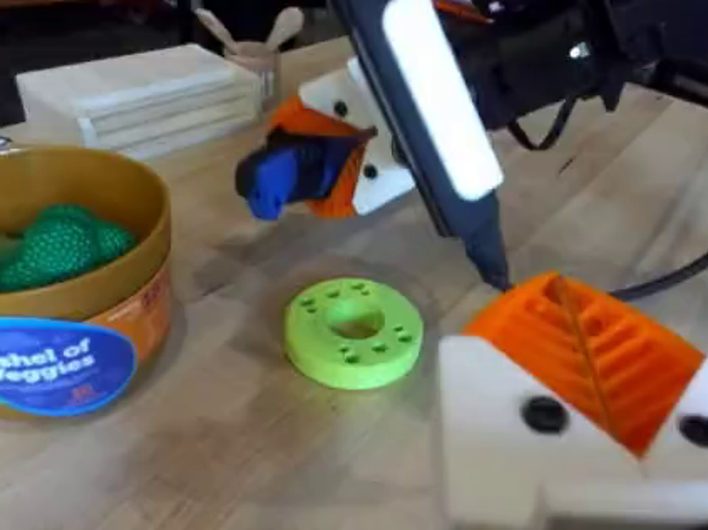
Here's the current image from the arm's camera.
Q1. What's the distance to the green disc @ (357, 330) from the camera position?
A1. about 0.406 m

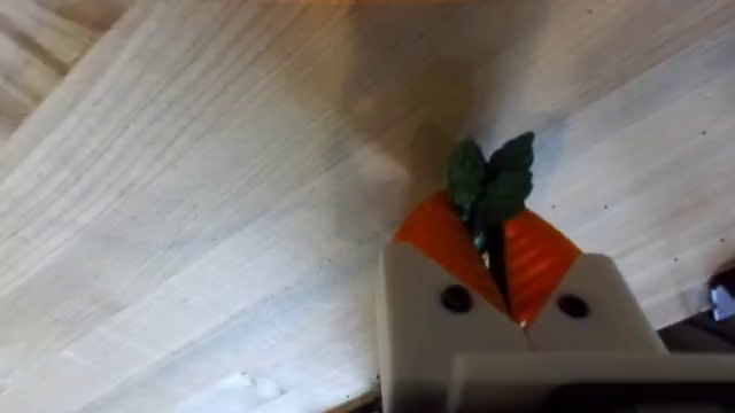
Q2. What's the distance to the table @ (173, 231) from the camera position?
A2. about 0.196 m

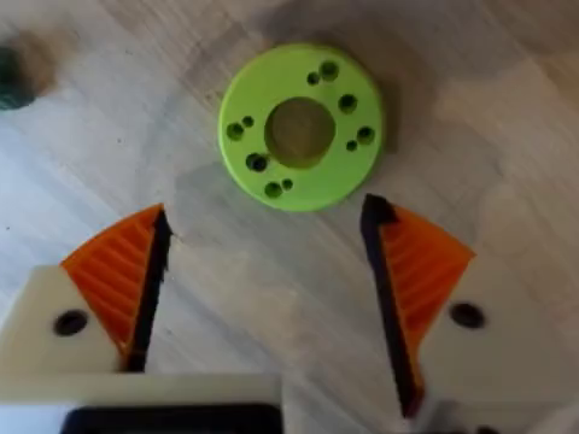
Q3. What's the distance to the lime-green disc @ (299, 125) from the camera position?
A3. about 0.255 m

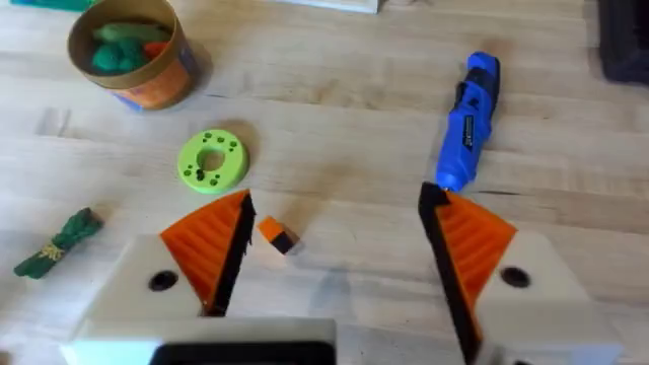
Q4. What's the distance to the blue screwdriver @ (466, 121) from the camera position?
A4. about 0.470 m

